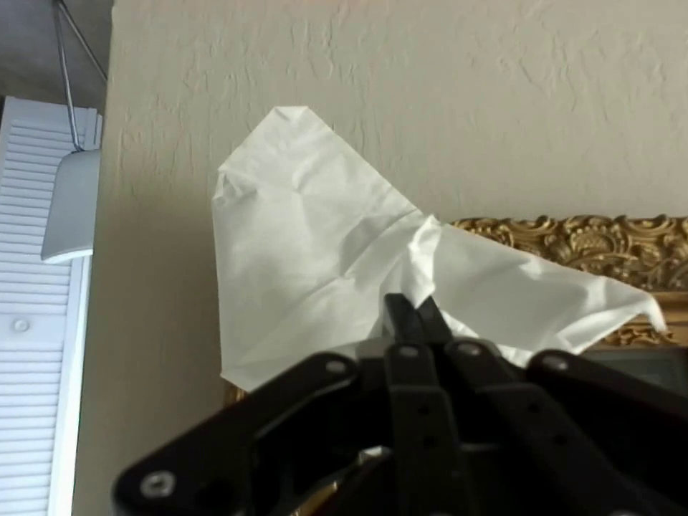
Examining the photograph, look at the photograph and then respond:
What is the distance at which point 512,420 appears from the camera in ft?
0.313

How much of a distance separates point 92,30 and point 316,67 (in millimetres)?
1525

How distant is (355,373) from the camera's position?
0.119 meters

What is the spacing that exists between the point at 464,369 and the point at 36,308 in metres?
1.881

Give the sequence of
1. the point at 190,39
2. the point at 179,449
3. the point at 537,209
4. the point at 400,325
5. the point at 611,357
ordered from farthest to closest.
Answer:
the point at 190,39 > the point at 537,209 > the point at 611,357 > the point at 400,325 > the point at 179,449

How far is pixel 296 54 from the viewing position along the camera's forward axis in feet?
1.179

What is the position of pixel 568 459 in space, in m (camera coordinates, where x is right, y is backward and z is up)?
(0.035, -0.084, -0.032)

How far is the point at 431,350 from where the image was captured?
0.131 metres

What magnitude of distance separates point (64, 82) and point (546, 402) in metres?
1.968

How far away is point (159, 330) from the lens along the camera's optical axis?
0.987 ft

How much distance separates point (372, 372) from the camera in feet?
0.417

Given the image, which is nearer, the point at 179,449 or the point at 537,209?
the point at 179,449

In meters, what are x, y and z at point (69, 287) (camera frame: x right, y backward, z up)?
(-0.934, -1.742, -0.101)

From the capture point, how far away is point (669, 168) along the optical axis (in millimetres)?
341

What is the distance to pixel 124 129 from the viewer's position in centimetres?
33.9

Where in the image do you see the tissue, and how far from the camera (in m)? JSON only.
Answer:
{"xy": [300, 236], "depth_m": 0.180}

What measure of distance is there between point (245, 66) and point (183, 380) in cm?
21.1
